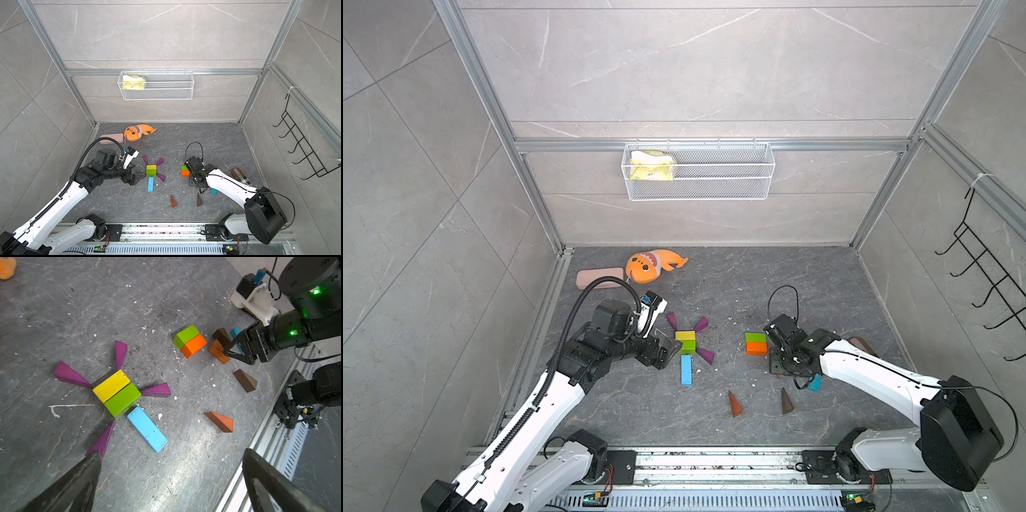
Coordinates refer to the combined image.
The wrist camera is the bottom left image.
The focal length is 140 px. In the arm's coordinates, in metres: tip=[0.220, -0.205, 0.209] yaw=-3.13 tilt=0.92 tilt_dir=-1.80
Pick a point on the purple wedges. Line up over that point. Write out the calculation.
Purple wedges: at (72, 376)
Going straight down, the gripper lands at: (141, 451)
Offset right in the image ≈ -0.128 m
Offset up in the image ≈ 0.110 m
Image right, in the arm's axes = (cos(yaw), sin(yaw)) = (cos(-3.13), sin(-3.13)) = (-1.000, -0.012)
Image up, in the arm's axes = (-sin(yaw), cos(yaw)) = (0.012, -1.000)
Move = offset right * image right + offset up * image up = -0.128 * (-1.000, -0.012) + 0.110 * (0.012, -1.000) = (0.129, -0.108) m
Target = tip + move = (0.220, -0.205) + (0.129, -0.108) = (0.349, -0.313) m
Distance to move = sqrt(0.129^2 + (-0.108)^2) = 0.168 m
Lined up before the move (within 0.02 m)? 0.168 >= 0.02, so no
